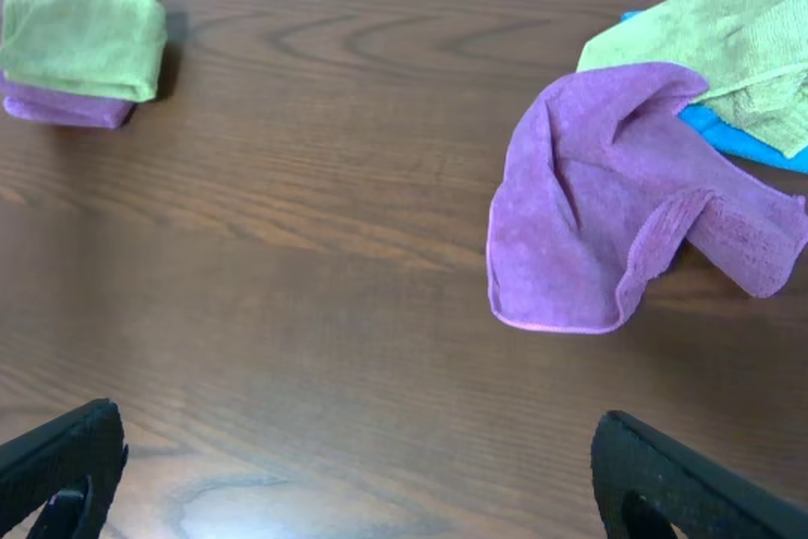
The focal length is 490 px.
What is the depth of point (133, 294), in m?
0.437
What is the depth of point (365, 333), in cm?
38.3
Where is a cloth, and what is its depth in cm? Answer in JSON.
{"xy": [600, 192], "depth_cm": 38.7}
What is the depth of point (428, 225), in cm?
41.1
